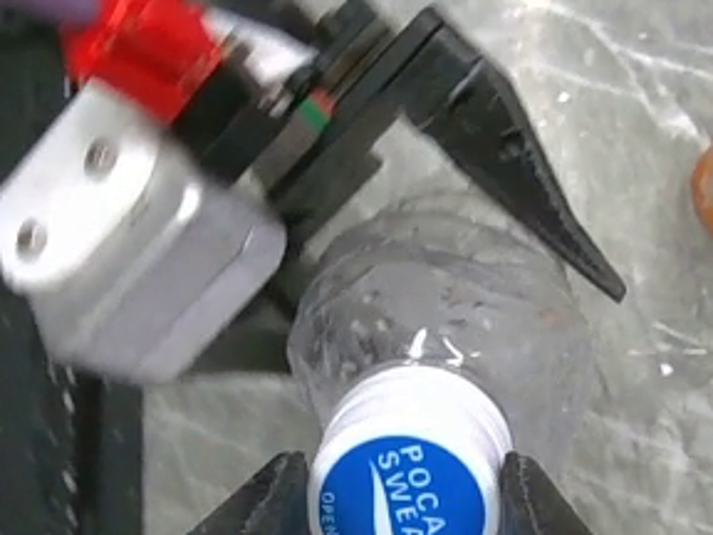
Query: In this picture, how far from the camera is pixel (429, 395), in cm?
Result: about 14.8 centimetres
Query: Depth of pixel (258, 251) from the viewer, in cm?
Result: about 17.3 centimetres
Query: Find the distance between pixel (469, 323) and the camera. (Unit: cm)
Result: about 18.5 centimetres
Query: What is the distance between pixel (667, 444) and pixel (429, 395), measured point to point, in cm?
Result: about 35.4 centimetres
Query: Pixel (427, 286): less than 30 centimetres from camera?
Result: yep
